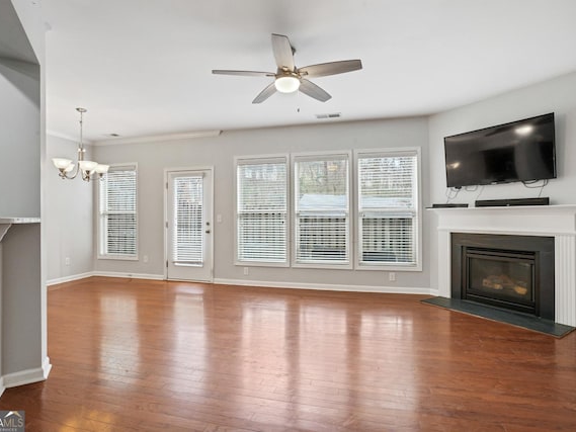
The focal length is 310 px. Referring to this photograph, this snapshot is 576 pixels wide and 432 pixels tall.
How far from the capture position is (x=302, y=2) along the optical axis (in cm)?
220

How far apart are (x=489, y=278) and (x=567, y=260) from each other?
90 centimetres

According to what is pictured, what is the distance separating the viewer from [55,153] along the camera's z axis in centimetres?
540

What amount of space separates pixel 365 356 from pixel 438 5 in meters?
2.80

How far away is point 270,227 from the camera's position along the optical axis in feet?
17.3

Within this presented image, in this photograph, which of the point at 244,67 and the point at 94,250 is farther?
the point at 94,250

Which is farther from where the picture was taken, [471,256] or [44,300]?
[471,256]

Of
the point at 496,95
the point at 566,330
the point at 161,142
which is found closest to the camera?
the point at 566,330

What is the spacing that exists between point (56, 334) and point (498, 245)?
517 cm

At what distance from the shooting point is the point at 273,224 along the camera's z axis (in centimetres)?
525

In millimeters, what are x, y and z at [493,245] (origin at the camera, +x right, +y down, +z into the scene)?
(2634, 377, 3959)

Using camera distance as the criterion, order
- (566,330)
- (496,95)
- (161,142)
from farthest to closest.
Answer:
(161,142)
(496,95)
(566,330)

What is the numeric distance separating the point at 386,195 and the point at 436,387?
3140mm

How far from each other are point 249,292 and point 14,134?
3.50 metres

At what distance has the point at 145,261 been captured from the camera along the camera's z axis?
5.89m

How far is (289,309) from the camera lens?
4008mm

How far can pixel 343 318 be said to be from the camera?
3637mm

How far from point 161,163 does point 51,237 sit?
2263 millimetres

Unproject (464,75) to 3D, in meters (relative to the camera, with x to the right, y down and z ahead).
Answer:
(1.92, -1.54, 3.37)

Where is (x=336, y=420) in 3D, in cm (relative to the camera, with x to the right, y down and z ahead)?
(29, 120, 180)

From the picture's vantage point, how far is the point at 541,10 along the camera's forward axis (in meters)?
2.30

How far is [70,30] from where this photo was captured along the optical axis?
249cm

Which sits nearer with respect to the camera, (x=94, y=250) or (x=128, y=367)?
(x=128, y=367)
